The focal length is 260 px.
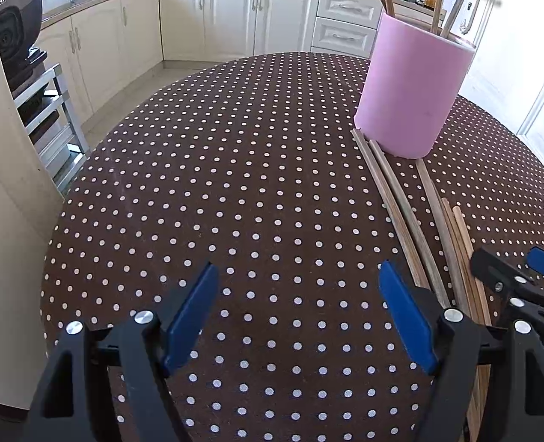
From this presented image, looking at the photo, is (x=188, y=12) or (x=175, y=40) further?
(x=175, y=40)

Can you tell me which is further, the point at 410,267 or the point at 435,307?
the point at 410,267

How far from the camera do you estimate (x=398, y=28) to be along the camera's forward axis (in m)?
0.125

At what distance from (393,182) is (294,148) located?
7.5cm

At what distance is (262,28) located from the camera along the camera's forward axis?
1.368 meters

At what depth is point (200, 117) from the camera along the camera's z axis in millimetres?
207

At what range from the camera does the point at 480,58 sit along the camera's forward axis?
1.420ft

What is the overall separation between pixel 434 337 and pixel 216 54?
200.0 centimetres

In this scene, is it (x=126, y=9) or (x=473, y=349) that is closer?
(x=473, y=349)

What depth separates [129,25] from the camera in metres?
1.138

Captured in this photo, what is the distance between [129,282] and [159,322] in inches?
2.59

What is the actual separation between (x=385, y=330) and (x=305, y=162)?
0.397 ft

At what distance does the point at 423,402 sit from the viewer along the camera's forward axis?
0.295ft

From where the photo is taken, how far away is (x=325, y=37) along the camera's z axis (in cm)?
133.5

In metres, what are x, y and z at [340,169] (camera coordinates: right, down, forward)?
(0.047, -0.036, 0.178)

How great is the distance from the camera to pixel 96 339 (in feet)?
0.207

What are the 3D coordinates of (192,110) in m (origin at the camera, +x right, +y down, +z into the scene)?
(-0.072, -0.096, 0.213)
